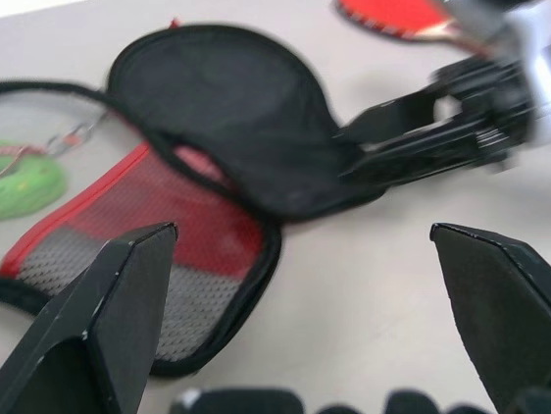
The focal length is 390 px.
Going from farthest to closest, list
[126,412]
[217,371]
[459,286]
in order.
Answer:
1. [217,371]
2. [459,286]
3. [126,412]

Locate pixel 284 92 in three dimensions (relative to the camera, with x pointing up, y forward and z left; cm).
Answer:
(9.7, 32.8, -0.8)

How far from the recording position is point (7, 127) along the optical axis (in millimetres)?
268

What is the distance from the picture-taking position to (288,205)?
237 millimetres

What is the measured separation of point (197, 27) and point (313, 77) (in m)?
0.132

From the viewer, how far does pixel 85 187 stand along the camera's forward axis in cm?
24.3

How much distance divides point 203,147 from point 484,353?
21.3 cm

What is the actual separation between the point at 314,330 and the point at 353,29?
1.180 feet

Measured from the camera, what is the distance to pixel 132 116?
272 millimetres

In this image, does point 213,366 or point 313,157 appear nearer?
point 213,366

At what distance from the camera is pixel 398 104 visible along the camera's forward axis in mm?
276

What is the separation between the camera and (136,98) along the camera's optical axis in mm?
307

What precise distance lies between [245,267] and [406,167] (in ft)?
0.351

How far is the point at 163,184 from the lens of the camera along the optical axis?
0.242 m

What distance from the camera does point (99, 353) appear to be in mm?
61

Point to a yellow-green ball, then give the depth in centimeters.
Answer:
[5,181], 23.5 centimeters

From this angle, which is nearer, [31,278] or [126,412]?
[126,412]

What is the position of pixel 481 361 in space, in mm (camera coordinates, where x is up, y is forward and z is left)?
(-33, 83, -44)
